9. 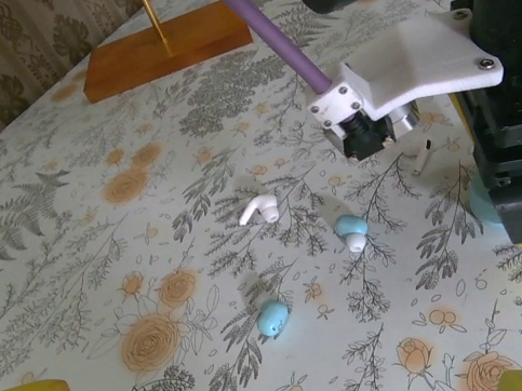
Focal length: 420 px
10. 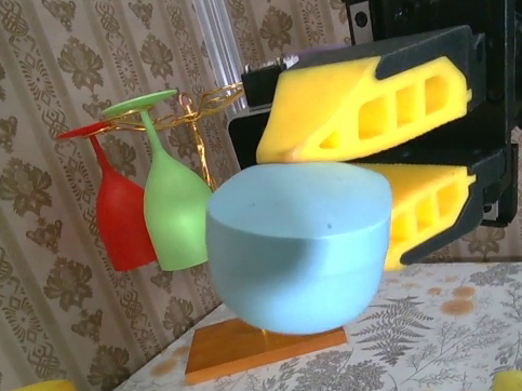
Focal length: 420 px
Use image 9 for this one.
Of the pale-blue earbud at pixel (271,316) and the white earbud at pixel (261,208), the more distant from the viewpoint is the white earbud.
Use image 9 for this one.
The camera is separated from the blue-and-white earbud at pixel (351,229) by 270 millimeters.
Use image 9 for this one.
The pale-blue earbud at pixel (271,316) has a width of 17 millimeters.
